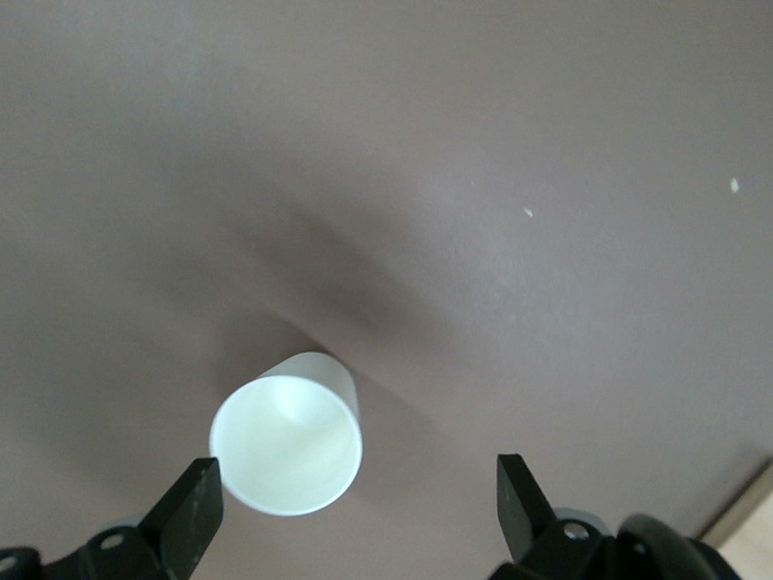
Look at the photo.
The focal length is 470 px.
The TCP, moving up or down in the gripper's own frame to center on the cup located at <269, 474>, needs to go 4.8 centimeters down.
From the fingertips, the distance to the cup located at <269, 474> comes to 10.8 centimeters.
